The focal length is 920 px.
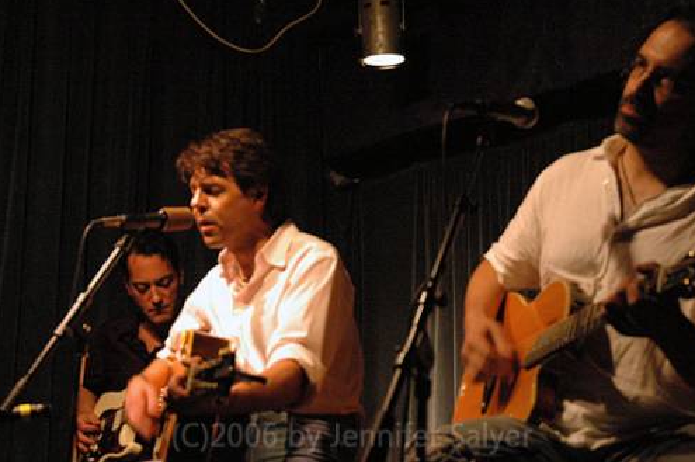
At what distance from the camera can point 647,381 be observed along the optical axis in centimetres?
230

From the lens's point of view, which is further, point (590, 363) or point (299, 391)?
point (299, 391)

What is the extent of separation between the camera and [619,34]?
16.7 ft

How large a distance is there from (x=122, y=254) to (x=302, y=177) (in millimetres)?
3960

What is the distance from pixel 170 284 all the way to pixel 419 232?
7.84ft

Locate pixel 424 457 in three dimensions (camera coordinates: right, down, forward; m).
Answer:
(0.19, 0.56, 2.29)

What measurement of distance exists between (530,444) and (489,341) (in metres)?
0.50

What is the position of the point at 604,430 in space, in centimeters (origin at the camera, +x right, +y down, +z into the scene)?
(65, 51, 234)

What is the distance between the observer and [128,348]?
4.94 metres

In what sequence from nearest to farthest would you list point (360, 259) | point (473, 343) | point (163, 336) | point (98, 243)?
point (473, 343)
point (163, 336)
point (98, 243)
point (360, 259)

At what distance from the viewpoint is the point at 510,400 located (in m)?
2.57

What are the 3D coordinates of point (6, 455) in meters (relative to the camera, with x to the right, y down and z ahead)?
(-1.98, 1.31, 5.43)

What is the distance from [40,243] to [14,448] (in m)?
1.23

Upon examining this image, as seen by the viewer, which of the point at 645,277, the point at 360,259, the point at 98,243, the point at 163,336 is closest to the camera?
the point at 645,277

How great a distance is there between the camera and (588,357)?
7.94ft

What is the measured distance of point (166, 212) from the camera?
3429 millimetres

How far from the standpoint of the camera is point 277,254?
345 centimetres

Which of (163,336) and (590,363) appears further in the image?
(163,336)

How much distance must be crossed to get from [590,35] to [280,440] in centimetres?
322

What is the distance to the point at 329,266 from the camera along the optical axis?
3.34m

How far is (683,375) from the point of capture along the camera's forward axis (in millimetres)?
2154

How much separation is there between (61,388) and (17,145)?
1507 mm

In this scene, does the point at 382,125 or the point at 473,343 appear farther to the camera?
the point at 382,125
